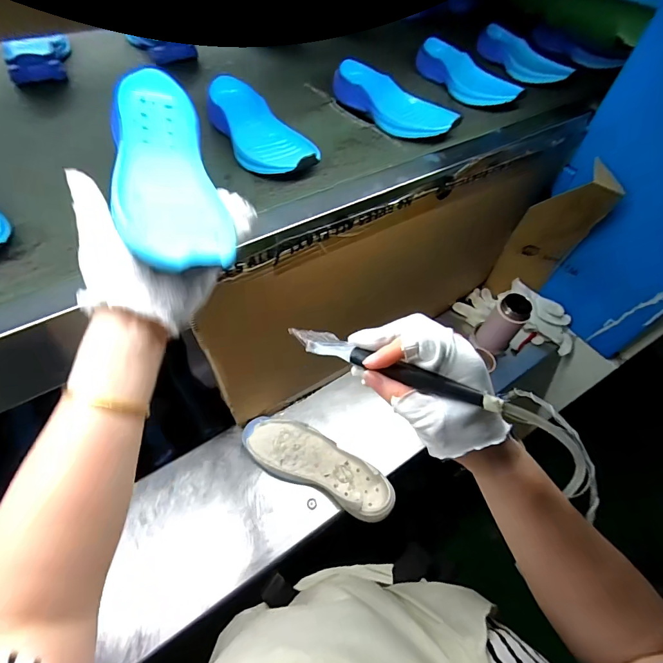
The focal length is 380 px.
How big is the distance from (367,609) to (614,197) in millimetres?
716

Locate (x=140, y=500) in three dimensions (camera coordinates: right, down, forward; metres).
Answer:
(-0.319, 0.282, 0.626)

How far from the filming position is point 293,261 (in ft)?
1.49

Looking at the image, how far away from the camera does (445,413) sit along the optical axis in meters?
0.25

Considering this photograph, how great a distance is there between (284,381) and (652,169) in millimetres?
797

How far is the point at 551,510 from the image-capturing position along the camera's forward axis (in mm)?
270

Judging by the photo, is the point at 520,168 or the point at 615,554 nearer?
the point at 615,554

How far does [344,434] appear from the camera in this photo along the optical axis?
71.8 cm

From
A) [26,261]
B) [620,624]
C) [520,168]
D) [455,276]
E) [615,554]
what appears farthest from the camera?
[455,276]

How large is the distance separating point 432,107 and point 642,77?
17.00 inches

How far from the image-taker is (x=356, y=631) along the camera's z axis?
0.867ft

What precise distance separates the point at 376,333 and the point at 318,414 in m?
0.49

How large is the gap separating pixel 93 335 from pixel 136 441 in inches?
3.47

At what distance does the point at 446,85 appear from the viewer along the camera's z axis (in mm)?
667

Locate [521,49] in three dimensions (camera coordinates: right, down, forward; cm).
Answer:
(37.3, -55.2, 73.6)

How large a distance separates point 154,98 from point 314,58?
592 mm

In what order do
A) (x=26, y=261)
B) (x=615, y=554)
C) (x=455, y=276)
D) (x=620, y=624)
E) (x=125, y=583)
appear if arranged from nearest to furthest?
(x=620, y=624) < (x=615, y=554) < (x=26, y=261) < (x=125, y=583) < (x=455, y=276)

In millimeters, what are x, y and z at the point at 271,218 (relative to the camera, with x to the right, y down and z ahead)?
(-69, -129, 430)

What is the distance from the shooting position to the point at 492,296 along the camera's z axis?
0.95m

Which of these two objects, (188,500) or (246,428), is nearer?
(188,500)

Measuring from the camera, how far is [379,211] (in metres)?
0.49

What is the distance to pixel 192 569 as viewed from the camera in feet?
1.96

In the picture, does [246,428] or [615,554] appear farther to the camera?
[246,428]
